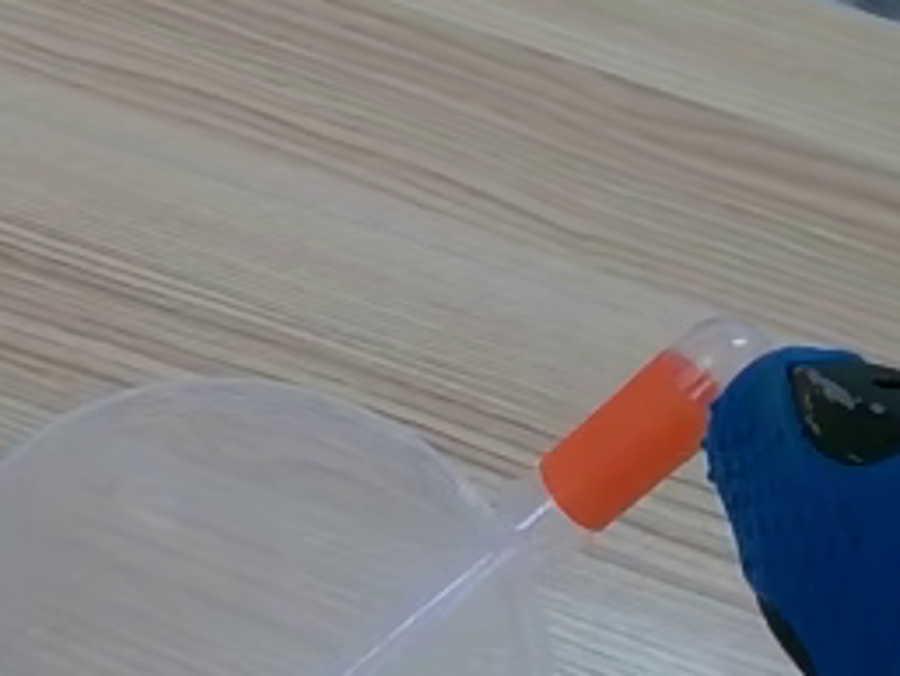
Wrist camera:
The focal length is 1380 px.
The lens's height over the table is 9.6 inches.
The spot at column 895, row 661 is 6.4 inches above the table.
